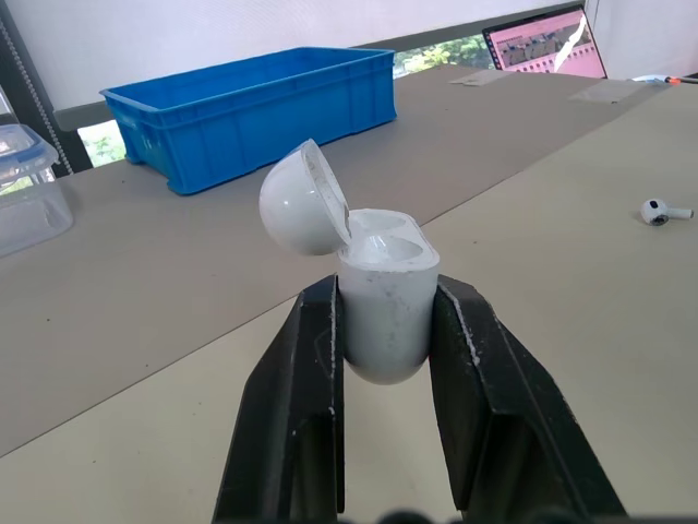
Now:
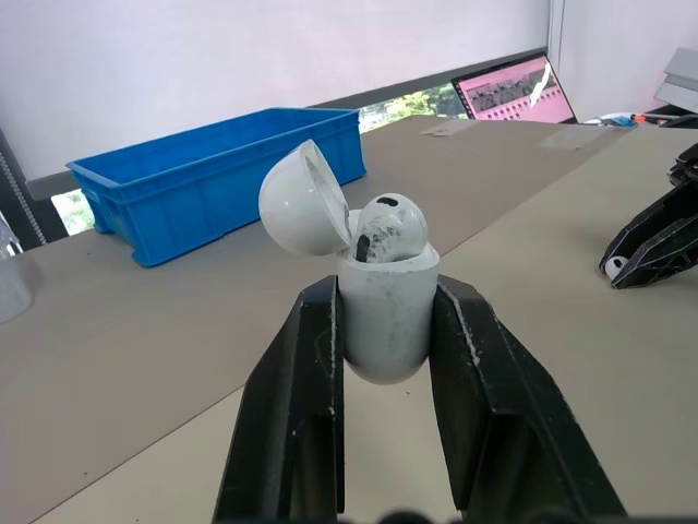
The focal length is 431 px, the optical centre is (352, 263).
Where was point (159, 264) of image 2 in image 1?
[195, 193]
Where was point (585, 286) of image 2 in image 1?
[619, 226]
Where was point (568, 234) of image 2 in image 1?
[603, 180]
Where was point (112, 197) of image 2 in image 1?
[151, 122]
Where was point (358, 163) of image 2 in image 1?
[389, 107]
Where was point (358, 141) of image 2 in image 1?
[391, 84]
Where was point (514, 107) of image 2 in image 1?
[544, 63]
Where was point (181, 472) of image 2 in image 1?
[238, 366]
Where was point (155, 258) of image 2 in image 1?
[191, 186]
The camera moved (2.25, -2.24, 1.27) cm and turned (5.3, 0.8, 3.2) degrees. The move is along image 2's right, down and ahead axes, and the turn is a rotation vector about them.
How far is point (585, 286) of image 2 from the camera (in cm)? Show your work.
Match in image 1: (619, 226)
Lens distortion: small
Corrected for the turn = (619, 226) rotated by (-5.3, -0.8, -3.2) degrees = (608, 252)
Parallax in y = 252 - 286 = -34 px
Pixels from centre = 252 - 263 = -11 px
Depth = (focal length × move down - pixels from centre × move ahead) / parallax = (431 × (-2.24) - (-11) × 1.27) / (-34) = (-965.44 - (-13.97)) / (-34) = -951.47 / (-34) = 28.0 cm
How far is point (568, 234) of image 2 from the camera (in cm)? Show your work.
Match in image 1: (603, 180)
Lens distortion: small
Corrected for the turn = (603, 180) rotated by (-5.3, -0.8, -3.2) degrees = (588, 208)
Parallax in y = 208 - 234 = -26 px
Pixels from centre = 208 - 263 = -55 px
Depth = (focal length × move down - pixels from centre × move ahead) / parallax = (431 × (-2.24) - (-55) × 1.27) / (-26) = (-965.44 - (-69.85)) / (-26) = -895.59 / (-26) = 34.4 cm
